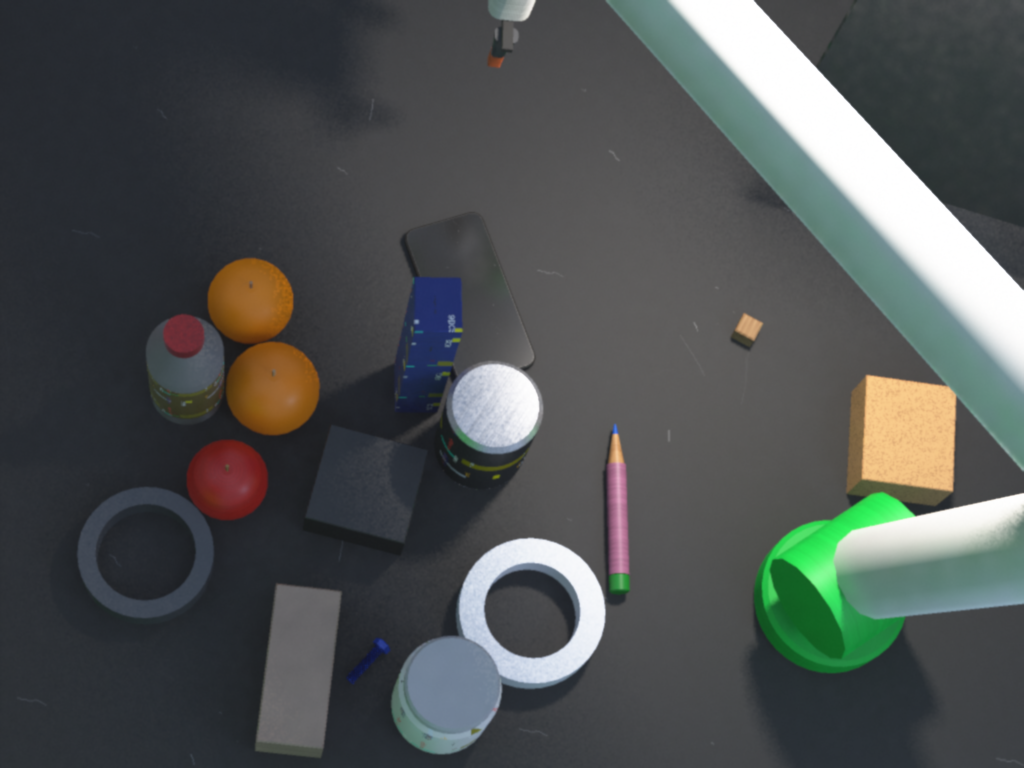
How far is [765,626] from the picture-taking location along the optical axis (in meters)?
1.647

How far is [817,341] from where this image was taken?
1.747 meters

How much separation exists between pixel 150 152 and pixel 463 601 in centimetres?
45.9

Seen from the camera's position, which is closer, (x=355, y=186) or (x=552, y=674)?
(x=552, y=674)

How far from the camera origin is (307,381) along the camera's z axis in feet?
5.308

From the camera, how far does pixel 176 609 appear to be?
1.583 metres

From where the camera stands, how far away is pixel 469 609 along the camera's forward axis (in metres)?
1.612

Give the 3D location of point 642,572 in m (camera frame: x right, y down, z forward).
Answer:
(0.104, 0.151, 1.664)

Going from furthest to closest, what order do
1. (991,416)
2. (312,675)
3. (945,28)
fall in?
(312,675)
(945,28)
(991,416)

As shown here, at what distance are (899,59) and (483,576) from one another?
1.652 ft

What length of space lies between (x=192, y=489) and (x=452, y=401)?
21.3 cm

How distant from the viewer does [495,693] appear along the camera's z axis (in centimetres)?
152.0

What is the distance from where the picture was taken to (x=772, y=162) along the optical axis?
128.1cm

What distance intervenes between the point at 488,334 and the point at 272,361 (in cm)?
19.1

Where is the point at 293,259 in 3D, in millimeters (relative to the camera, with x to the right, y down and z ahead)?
(-180, -102, 1710)

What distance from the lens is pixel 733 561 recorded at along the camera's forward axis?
5.501ft

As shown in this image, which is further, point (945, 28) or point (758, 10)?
point (945, 28)
